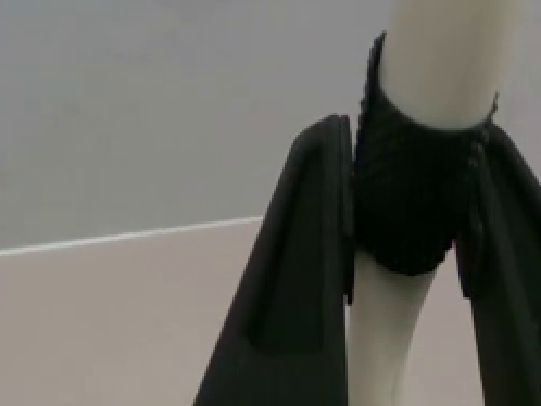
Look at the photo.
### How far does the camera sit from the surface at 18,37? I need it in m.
0.557m.

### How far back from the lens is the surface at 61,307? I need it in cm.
62.0cm.

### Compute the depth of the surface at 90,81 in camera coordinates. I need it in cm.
59.2cm.

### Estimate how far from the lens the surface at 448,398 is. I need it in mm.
530mm.

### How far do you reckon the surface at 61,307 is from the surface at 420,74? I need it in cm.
57.4cm.

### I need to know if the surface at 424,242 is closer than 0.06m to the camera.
No.

